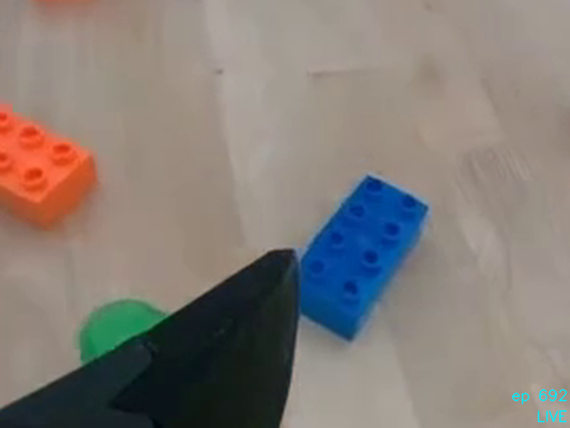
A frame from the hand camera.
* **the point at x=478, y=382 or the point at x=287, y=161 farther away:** the point at x=287, y=161
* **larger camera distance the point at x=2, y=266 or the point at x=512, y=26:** the point at x=512, y=26
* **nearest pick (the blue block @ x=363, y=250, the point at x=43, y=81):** the blue block @ x=363, y=250
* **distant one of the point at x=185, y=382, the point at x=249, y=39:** the point at x=249, y=39
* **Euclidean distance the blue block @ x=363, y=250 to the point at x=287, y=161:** 71 millimetres
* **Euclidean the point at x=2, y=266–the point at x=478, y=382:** 185 millimetres
